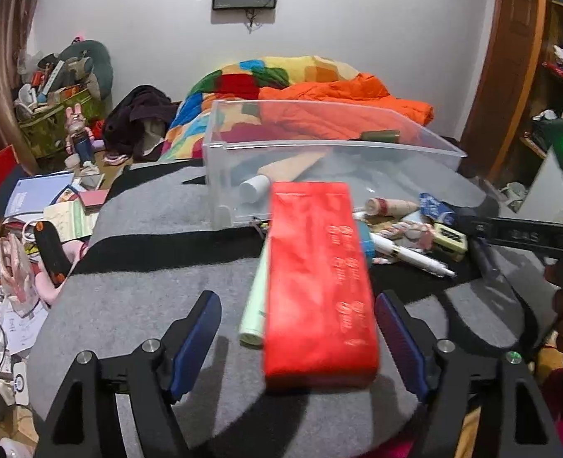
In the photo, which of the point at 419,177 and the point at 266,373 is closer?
the point at 266,373

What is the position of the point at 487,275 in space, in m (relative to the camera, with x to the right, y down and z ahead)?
(0.178, 0.041, 0.165)

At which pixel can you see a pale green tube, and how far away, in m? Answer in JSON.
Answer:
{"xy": [255, 296], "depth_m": 0.144}

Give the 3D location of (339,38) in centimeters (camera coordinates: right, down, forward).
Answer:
(38.3, -133.9, 138.5)

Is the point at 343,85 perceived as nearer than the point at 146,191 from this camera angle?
No

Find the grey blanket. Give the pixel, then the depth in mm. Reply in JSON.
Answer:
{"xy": [153, 226], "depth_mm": 203}

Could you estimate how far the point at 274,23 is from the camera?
1.28 m

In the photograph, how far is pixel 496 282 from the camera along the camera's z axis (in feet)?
0.55

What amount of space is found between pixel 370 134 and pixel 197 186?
22.9 centimetres

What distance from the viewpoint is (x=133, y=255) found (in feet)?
0.58

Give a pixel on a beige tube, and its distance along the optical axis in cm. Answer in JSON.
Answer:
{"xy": [276, 174], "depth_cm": 19.2}

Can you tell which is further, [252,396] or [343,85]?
[343,85]

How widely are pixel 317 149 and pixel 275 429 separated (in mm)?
182

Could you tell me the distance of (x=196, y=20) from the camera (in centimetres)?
117.3

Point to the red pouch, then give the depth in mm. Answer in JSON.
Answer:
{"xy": [320, 279], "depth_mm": 128}

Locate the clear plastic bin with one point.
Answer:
(258, 155)

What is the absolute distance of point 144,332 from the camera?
0.13 m

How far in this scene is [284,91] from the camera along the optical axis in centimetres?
67.4

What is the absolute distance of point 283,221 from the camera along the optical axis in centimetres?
15.5

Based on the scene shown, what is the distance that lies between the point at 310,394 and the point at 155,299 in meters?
0.11

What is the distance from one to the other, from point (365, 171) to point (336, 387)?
6.62 inches

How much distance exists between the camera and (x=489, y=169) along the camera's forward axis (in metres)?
1.61
